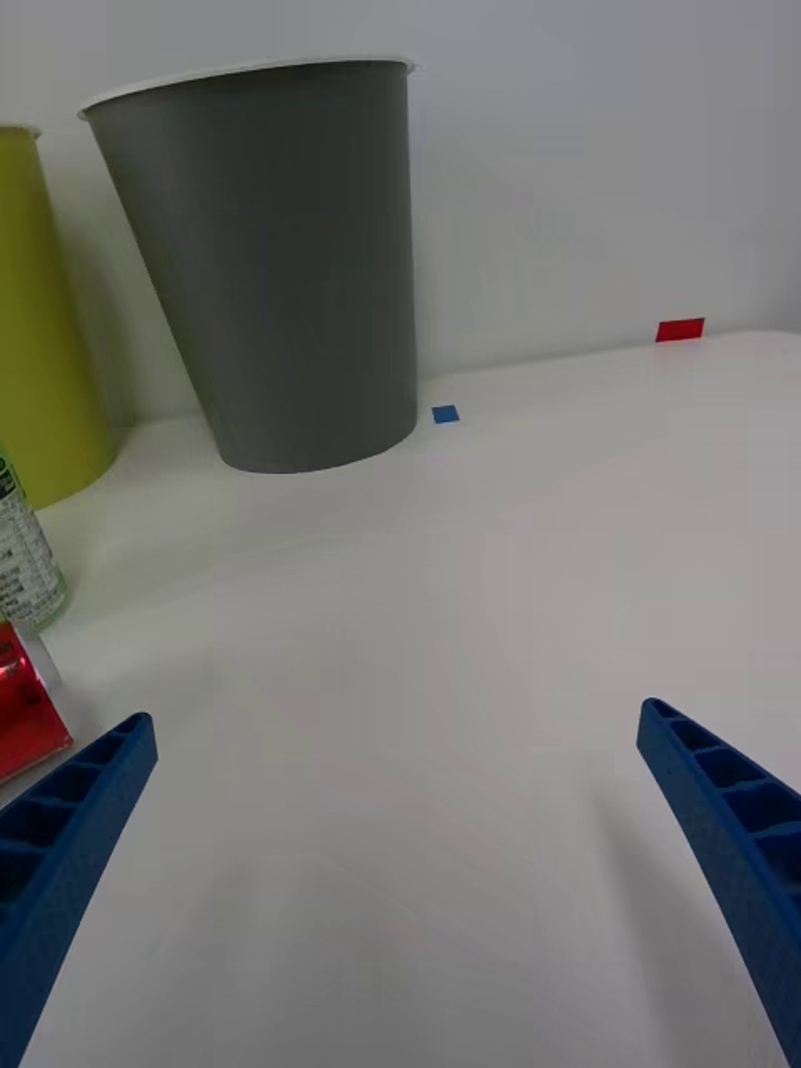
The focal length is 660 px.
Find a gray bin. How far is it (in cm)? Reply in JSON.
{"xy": [279, 242], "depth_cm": 37.2}
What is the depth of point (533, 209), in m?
0.552
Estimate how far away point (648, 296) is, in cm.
60.0
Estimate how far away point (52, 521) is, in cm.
43.8
